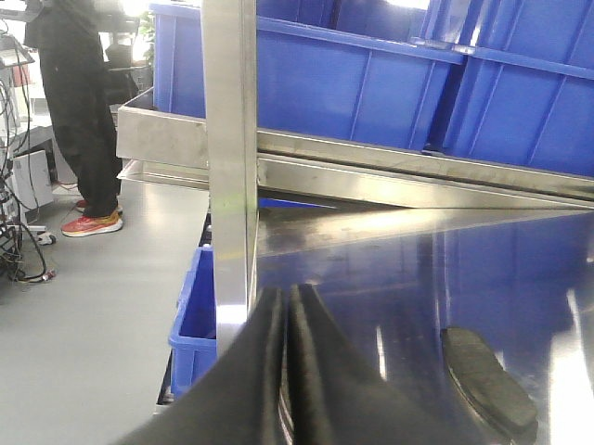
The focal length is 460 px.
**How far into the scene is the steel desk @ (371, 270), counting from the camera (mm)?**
Roughly 485 mm.

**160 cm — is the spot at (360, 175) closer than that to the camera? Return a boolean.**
true

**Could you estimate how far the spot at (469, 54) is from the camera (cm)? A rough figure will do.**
Maybe 68 cm.

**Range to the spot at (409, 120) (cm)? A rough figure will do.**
Depth: 75 cm.

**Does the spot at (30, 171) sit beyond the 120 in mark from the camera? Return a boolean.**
false

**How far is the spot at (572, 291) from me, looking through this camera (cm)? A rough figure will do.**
Roughly 46 cm from the viewpoint.

